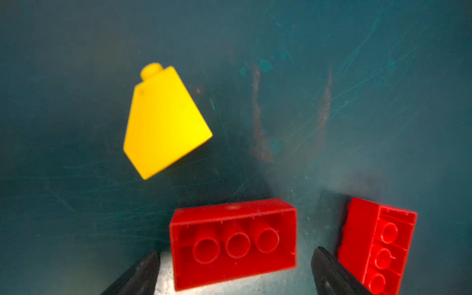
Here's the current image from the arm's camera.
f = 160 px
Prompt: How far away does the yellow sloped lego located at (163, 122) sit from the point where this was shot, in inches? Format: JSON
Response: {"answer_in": 2.5}

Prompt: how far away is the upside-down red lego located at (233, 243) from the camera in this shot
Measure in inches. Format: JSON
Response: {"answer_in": 3.4}

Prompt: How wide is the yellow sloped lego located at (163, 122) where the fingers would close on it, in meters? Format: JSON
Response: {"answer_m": 0.029}

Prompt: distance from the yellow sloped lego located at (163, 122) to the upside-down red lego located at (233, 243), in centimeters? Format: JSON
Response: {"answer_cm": 6.4}

